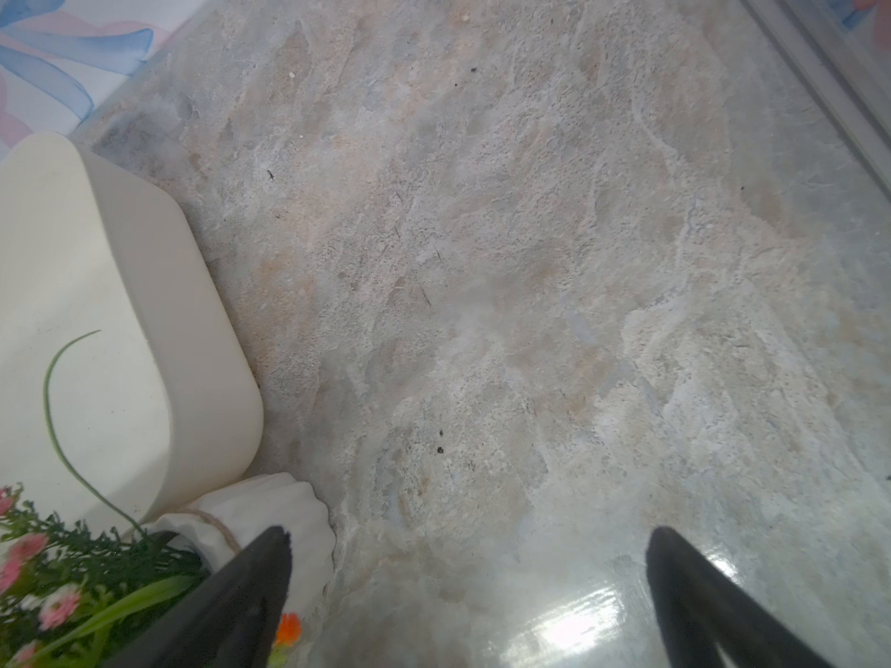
In this picture, the pink-flowered pot located at <286, 502> is left of the gripper or right? -> left
Would a 0.3 meters advance of the TCP along its approach vector fall short of the pink-flowered pot located at <286, 502>? Reply YES or NO. -> NO
